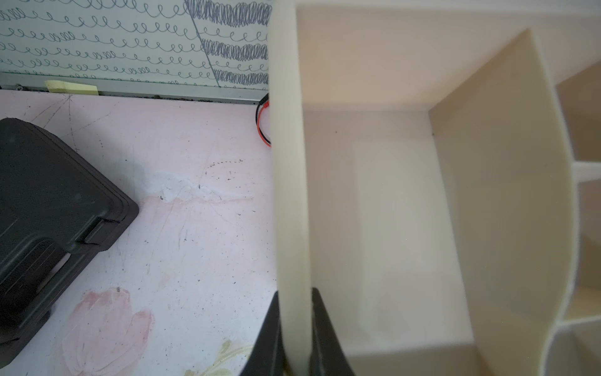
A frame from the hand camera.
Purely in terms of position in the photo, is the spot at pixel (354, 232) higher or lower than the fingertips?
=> Higher
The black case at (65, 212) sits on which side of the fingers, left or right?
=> Left
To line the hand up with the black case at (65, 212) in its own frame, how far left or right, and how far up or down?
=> Left: 27.1 cm, down: 5.2 cm
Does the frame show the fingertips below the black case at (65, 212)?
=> Yes
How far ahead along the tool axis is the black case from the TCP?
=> Roughly 14.5 cm
